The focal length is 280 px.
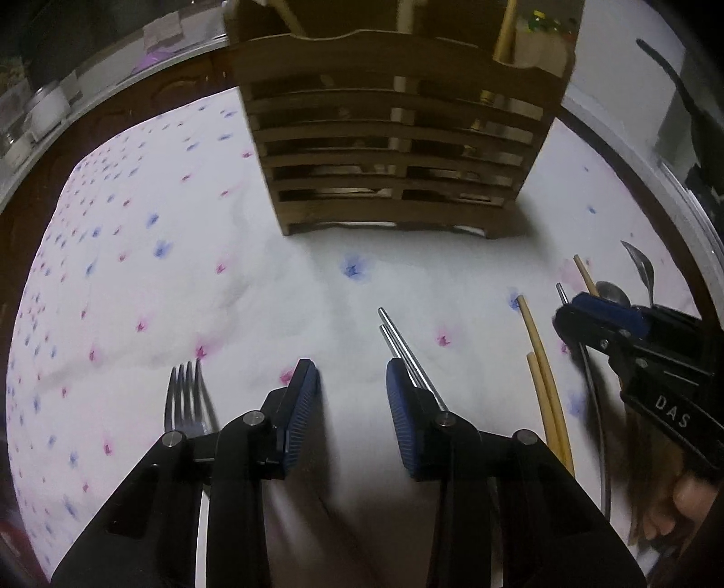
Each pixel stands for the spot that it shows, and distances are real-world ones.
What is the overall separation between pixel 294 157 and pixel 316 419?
0.392ft

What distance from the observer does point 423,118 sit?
100 millimetres

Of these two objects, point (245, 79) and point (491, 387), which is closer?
point (245, 79)

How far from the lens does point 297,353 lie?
128mm

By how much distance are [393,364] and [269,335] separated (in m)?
0.060

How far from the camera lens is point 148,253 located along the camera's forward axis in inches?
6.26

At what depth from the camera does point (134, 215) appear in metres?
0.180

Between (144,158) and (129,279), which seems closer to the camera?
(129,279)

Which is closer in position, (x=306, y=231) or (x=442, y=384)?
(x=442, y=384)

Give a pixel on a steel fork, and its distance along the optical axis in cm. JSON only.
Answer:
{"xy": [186, 398], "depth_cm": 11.4}

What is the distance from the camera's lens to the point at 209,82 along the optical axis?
28.26 inches

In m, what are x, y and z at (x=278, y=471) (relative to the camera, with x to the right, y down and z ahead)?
(-0.018, 0.046, 0.062)

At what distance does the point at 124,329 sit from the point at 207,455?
0.121m

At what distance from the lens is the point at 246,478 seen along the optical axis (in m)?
0.053

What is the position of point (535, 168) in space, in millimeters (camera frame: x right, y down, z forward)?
(186, -129, 210)

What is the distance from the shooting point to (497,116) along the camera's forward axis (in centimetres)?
9.2

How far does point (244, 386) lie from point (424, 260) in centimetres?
11.5

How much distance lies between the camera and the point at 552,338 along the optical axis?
12.9 cm
